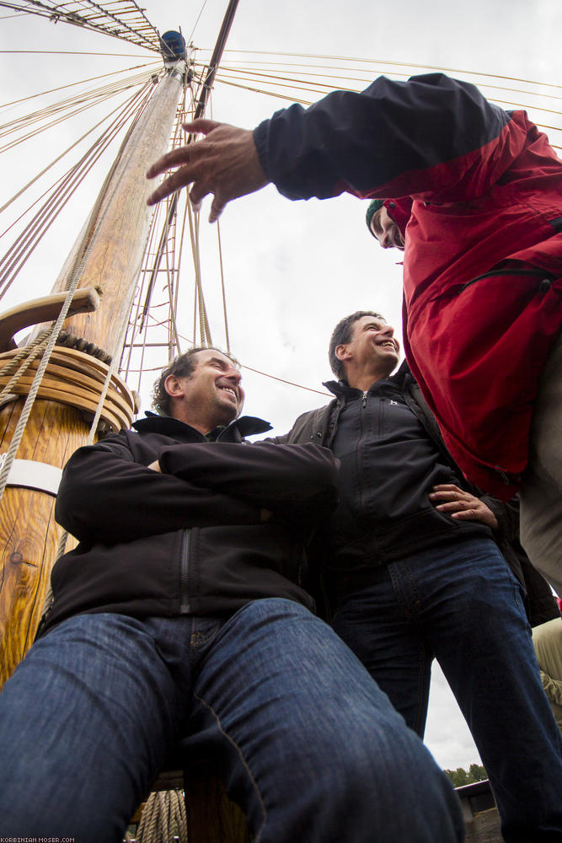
[request] Which would the camera see as farther away: the jacket collar at (195, 434) or the black fleece jacket at (188, 521)?
[reply] jacket collar
[request] Could you tell me how far apart the jacket zipper at (184, 574) and the jacket collar at (195, 434) really are? Use mm. Leave out the unit.
[reply] 477
[request] distance from camera to the jacket zipper at (184, 574)? Use mm. Leave out the unit.
[reply] 972
